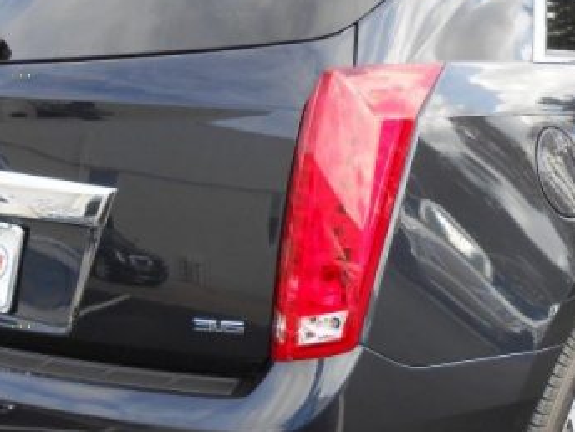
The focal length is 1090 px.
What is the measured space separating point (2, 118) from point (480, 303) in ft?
3.24

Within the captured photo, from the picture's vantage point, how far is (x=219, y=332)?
1.93m

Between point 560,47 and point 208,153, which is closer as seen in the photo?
point 208,153

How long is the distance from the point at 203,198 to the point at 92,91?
32 centimetres

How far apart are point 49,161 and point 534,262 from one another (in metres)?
0.96

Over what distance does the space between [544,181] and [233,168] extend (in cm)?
68

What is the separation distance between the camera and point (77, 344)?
207 cm

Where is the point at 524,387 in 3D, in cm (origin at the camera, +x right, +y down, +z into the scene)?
(47, 34, 212)

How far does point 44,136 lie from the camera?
2089 millimetres

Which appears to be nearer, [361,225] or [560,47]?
[361,225]

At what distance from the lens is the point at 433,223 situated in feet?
6.42

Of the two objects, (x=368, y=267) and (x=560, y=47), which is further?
(x=560, y=47)

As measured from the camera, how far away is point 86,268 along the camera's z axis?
205cm

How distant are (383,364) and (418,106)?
469 millimetres

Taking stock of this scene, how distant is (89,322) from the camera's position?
6.72ft

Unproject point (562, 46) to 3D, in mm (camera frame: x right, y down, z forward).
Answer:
(630, -388, 2467)

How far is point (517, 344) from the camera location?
209cm

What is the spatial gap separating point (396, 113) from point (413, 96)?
62 mm

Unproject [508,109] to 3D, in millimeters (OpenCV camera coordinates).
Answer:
(441, -211, 2149)

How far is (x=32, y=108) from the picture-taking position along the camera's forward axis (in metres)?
2.11

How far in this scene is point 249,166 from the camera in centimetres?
192
